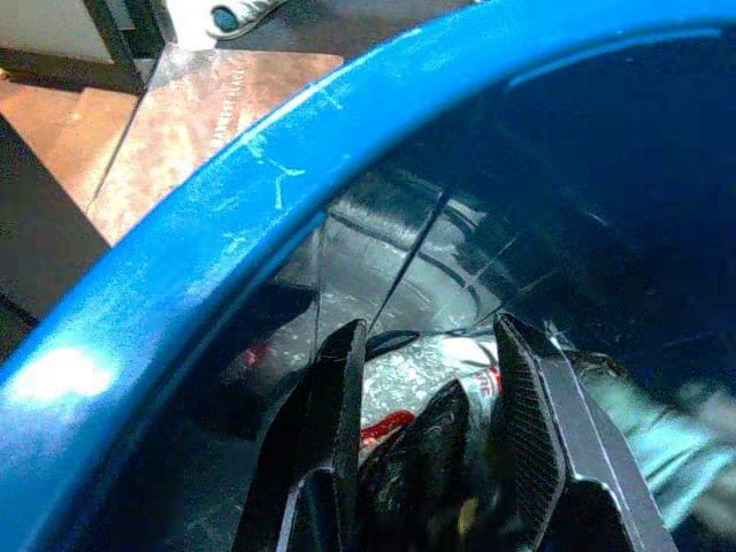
From the camera's viewpoint, the closer of the surface at (269, 133) and the surface at (330, 24) is the surface at (269, 133).
Comparing the surface at (340, 97) and the surface at (90, 21), the smaller distance from the camera belongs to the surface at (340, 97).
Between the surface at (108, 78) and the surface at (587, 44), the one more in the foreground is the surface at (587, 44).
The camera is separated from the surface at (240, 139) by 7.4 cm.
The segment joining the surface at (108, 78) and the surface at (90, 21) has a length of 10.6 cm.
